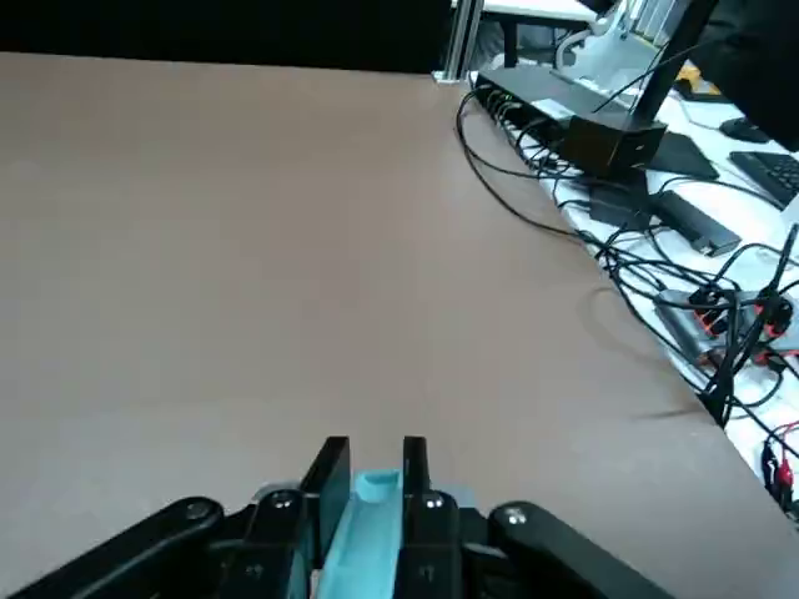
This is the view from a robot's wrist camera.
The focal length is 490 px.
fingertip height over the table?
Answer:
23.4 centimeters
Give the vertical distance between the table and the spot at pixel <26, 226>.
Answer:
0.0 centimeters
